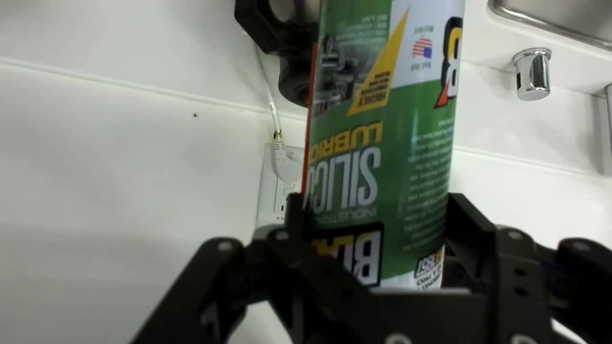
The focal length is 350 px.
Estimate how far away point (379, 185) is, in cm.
12.9
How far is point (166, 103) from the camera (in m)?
0.438
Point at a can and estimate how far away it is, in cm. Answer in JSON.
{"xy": [382, 144], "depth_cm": 12.9}
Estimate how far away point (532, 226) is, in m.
0.568
